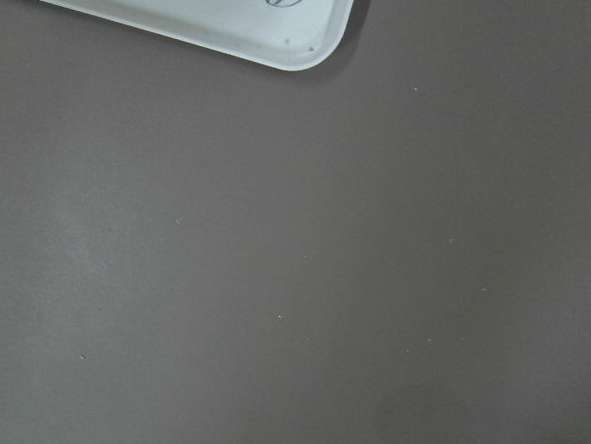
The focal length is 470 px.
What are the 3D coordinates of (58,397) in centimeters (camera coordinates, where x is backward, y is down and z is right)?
(-46.6, 17.6, -23.7)

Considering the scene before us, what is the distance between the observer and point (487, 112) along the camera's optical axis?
30.4 cm

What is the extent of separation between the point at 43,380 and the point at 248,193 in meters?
0.299

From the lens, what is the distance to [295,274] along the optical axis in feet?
1.218

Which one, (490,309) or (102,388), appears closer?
(490,309)

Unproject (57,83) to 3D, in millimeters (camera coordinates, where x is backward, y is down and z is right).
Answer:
(-349, -102, -177)

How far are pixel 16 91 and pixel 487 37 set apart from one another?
0.338 meters

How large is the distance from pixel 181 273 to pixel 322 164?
15.2cm

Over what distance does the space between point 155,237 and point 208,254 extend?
0.046 meters

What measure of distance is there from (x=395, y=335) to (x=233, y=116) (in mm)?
212

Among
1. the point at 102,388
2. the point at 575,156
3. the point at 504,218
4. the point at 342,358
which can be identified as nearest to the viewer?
the point at 575,156

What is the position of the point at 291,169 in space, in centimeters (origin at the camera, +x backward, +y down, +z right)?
(-34.1, -3.8, -0.3)

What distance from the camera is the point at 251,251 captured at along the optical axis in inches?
14.59

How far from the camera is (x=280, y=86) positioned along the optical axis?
0.321 metres

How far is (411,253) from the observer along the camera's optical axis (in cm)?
34.8

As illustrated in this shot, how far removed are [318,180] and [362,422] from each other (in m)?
0.225

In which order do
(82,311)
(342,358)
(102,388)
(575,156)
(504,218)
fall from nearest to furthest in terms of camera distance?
(575,156) < (504,218) < (342,358) < (82,311) < (102,388)

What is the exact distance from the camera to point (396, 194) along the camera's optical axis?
0.334 m

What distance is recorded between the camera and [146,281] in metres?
0.398

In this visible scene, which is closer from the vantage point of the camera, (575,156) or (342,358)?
(575,156)

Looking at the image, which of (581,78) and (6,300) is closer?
(581,78)

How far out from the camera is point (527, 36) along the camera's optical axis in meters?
0.285

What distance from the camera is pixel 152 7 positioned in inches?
12.39
